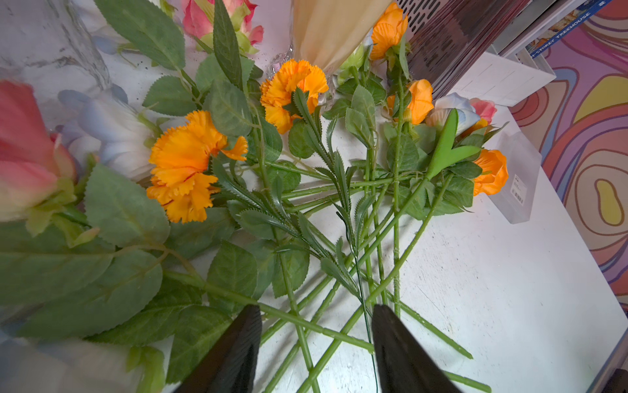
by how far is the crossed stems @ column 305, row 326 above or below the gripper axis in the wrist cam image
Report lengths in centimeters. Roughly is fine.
down: 7 centimetres
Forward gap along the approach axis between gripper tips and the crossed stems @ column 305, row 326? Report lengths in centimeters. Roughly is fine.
4 centimetres
